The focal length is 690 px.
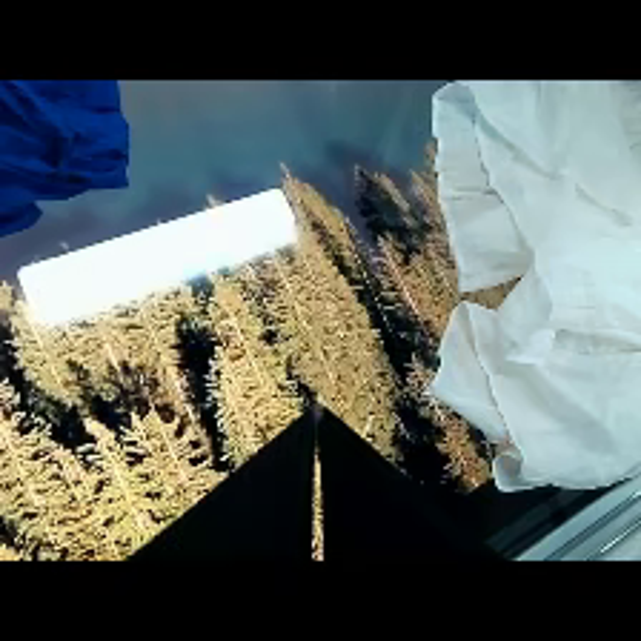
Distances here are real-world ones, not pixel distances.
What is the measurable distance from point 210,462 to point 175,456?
0.085 feet

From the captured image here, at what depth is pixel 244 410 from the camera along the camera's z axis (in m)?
0.542

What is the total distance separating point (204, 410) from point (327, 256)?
0.181 meters

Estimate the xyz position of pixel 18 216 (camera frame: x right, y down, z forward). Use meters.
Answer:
(-0.216, -0.089, 0.530)

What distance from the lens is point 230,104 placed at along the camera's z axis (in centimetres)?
63.1

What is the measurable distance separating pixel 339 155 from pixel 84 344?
29.9 cm

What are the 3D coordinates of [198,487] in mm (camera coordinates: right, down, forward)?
(-74, 116, 509)

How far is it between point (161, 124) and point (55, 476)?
0.312m

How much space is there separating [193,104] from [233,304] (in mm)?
193

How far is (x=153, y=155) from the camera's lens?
59.0 centimetres

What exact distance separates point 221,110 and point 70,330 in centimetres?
25.0

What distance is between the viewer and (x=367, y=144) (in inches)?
26.26

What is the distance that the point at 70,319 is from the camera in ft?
1.714

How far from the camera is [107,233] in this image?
0.554 meters

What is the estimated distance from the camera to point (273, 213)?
0.610 metres

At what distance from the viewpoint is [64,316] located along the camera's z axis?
522mm

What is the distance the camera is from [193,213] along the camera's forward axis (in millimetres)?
585

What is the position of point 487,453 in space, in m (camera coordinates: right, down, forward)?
(0.165, 0.107, 0.600)
